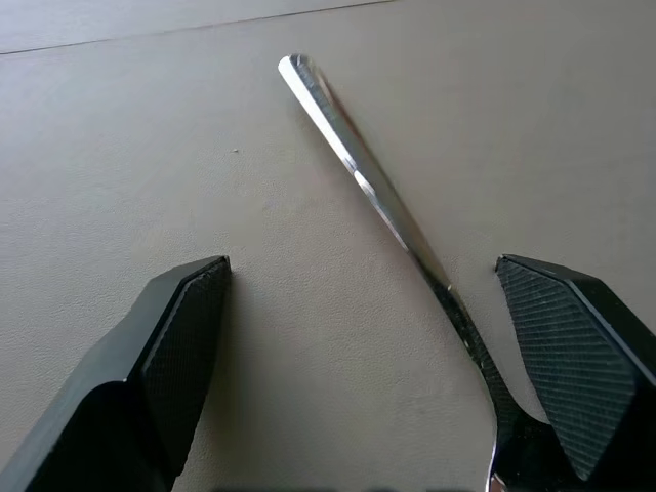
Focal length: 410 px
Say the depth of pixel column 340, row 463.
It's about 3.3 inches away.
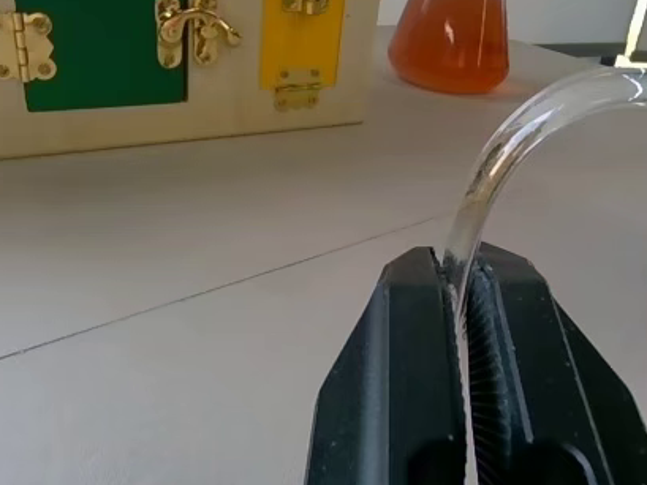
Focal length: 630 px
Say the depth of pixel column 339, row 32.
It's about 12.8 inches away.
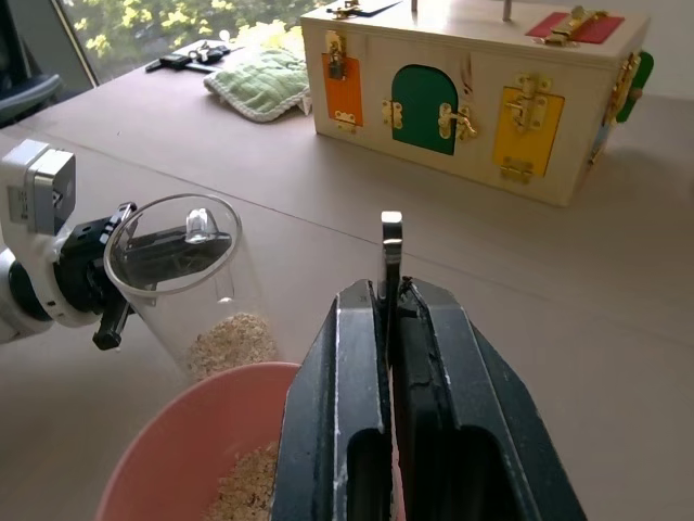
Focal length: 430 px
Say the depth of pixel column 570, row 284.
It's about 12.4 inches away.
